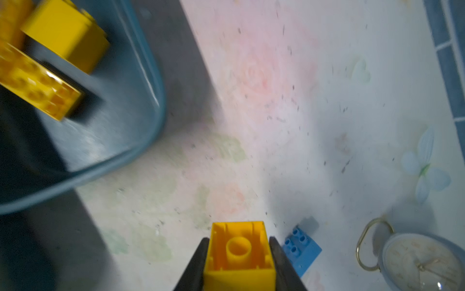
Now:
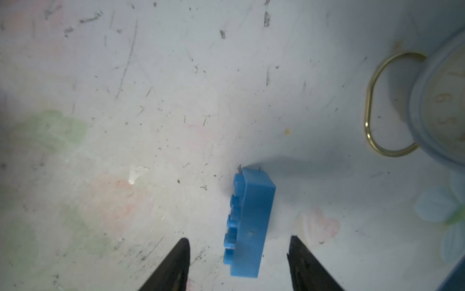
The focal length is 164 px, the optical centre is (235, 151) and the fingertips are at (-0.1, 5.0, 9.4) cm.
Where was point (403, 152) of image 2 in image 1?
[370, 269]
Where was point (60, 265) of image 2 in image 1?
[170, 217]
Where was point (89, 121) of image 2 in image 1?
[248, 156]
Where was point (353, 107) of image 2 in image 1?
[357, 231]
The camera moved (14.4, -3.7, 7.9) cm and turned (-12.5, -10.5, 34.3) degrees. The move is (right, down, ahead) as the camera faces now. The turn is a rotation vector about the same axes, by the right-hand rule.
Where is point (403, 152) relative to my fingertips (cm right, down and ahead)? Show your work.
Same point in image 1: (370, 269)
Lens distortion: small, but non-square pixels can throw off triangulation
Depth: about 14.0 cm
Right of the camera = (x - centre x) * depth / focal length = (403 - 235) * 14.0 / 164 = 14.3 cm
Down from the camera = (y - centre y) * depth / focal length = (152 - 151) * 14.0 / 164 = 0.1 cm
Offset = (right, down, depth) - fingertips = (14.3, 0.1, 14.0) - (-0.1, 5.0, 9.4) = (14.4, -4.9, 4.6) cm
If I closed now, would that point be between the fingertips? no
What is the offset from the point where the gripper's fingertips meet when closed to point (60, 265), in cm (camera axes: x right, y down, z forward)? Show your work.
Same point in image 1: (170, 217)
Lens distortion: small
With the camera's turn undone = (170, 217) rotated by (12.5, 10.5, -34.3) degrees = (238, 192)
Disparity in x = 238 - 60 = 178 px
Pixels from centre = 238 - 235 = 3 px
Depth = (focal length * move right - pixels from centre * move ahead) / disparity = (164 * 14.4 - 3 * 7.9) / 178 = (2361.6 - 23.7) / 178 = 2337.9 / 178 = 13.1 cm
Right of the camera: about -14.1 cm
Down from the camera: about 8.5 cm
Offset = (right, down, depth) - fingertips = (-14.1, 8.5, 13.1) - (-0.1, 5.0, 9.4) = (-14.0, 3.5, 3.7) cm
If I closed now, would that point be between the fingertips? no
